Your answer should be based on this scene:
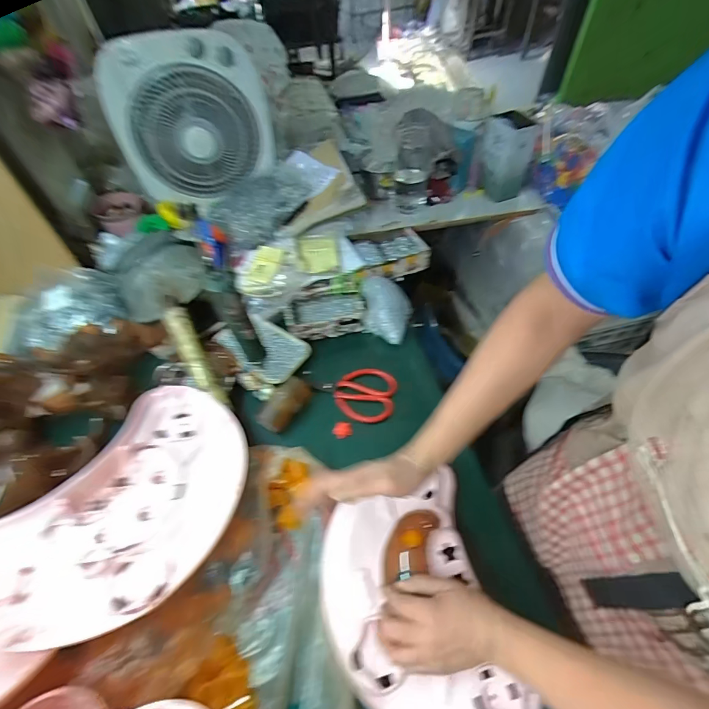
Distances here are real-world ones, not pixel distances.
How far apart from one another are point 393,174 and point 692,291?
803 millimetres

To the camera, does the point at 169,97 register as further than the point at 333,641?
Yes

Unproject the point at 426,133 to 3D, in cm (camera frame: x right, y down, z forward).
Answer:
(15.9, -48.7, 84.2)

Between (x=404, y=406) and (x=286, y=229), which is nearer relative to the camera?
(x=404, y=406)

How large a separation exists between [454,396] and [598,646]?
16.10 inches

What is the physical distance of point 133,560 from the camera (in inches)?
17.63

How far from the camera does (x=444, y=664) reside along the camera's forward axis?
0.41m

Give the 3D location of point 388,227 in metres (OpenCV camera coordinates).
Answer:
(0.082, -0.309, 0.928)

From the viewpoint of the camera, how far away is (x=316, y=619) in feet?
1.60

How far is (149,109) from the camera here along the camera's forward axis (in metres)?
0.80

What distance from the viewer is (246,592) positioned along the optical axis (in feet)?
1.67

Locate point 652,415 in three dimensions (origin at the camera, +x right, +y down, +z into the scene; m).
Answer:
(0.205, 0.042, 0.262)

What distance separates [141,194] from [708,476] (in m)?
1.16

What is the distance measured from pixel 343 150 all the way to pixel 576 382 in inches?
33.19

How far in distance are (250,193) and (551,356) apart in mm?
783

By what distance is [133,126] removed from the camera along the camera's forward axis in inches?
32.49

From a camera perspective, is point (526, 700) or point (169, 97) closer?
point (526, 700)

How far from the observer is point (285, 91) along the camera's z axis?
121.4cm

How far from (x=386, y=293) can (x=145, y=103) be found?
2.102ft

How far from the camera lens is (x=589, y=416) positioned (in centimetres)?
49.2

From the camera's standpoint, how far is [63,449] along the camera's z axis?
591 mm

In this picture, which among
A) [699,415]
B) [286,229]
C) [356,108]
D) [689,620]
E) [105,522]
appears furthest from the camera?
[356,108]

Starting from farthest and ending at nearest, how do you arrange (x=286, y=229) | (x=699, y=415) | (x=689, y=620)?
(x=286, y=229) > (x=689, y=620) > (x=699, y=415)
